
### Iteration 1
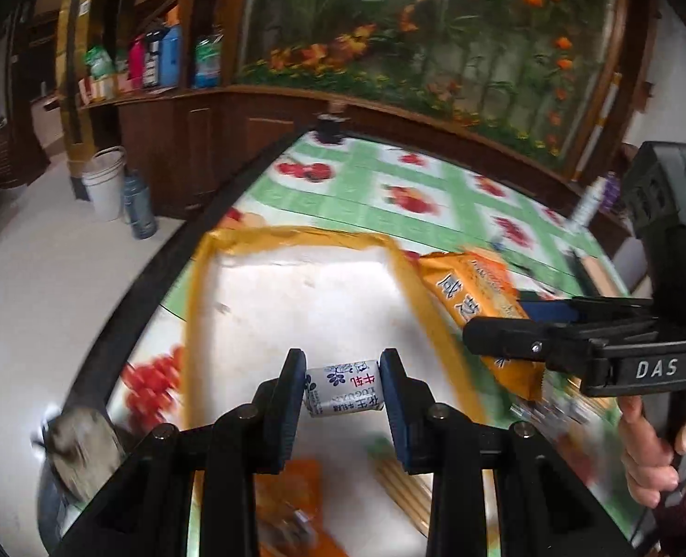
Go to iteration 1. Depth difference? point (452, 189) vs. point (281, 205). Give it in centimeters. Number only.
15.3


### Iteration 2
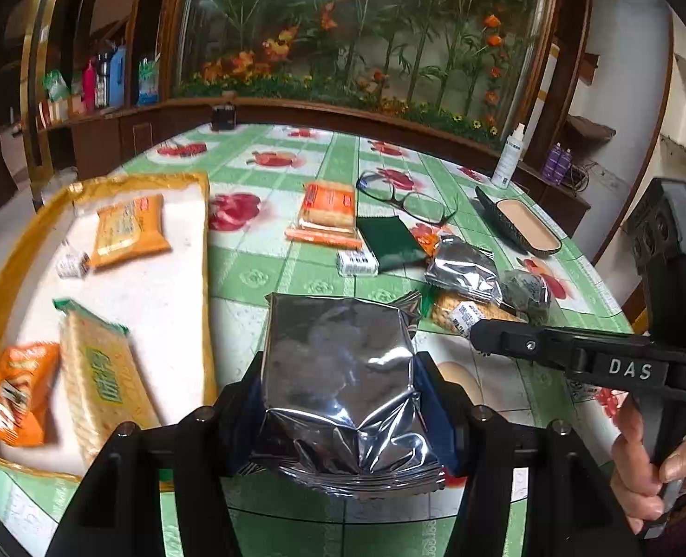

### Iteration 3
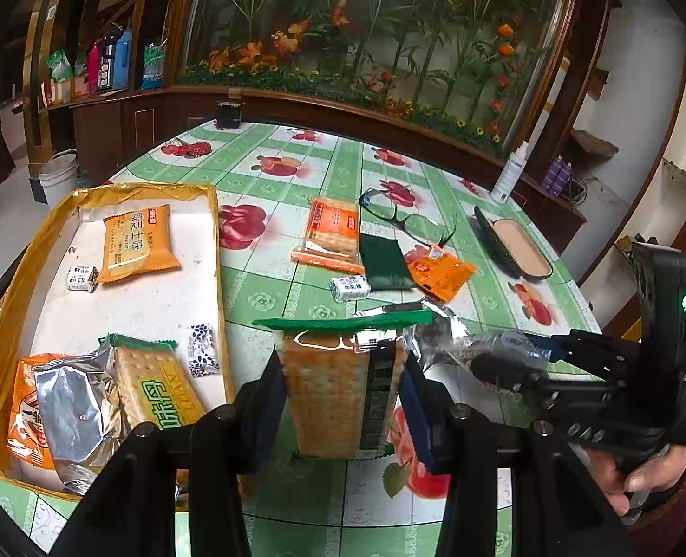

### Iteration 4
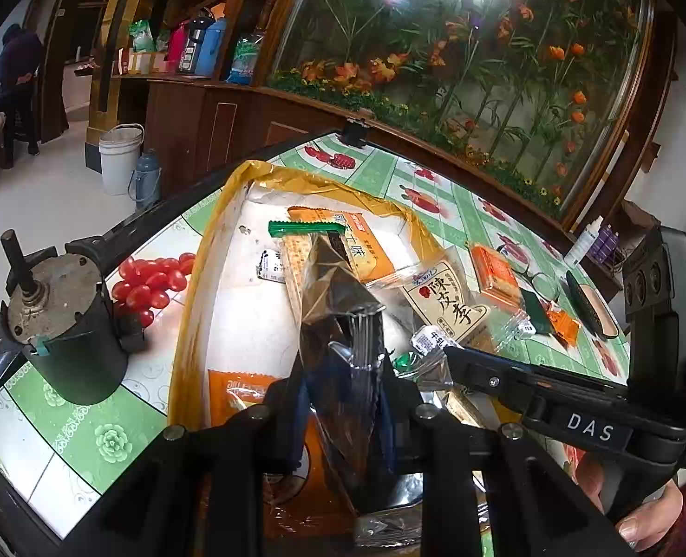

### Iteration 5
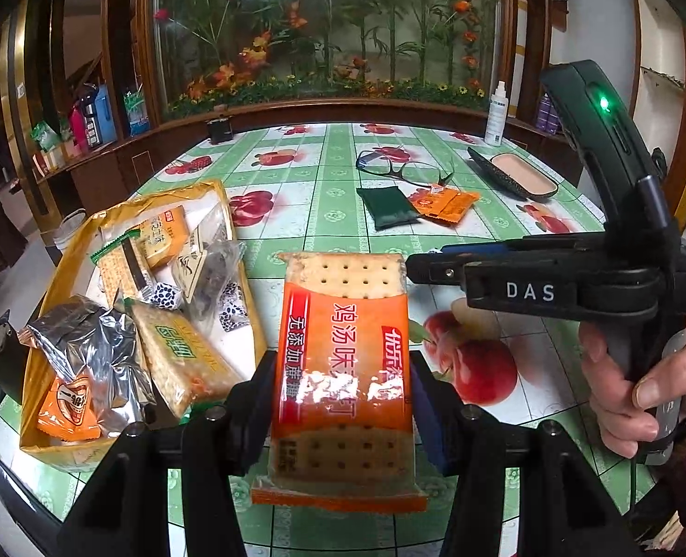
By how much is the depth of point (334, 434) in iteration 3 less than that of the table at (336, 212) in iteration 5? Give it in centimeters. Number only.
19.8

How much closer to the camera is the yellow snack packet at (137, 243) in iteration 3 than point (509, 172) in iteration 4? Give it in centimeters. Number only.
102.7

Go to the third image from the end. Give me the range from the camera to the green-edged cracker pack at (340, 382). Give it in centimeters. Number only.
10.3

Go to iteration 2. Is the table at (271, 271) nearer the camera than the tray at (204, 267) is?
No

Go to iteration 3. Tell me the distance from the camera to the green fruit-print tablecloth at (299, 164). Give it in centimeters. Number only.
45.9

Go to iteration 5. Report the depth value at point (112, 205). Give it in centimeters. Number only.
117.6

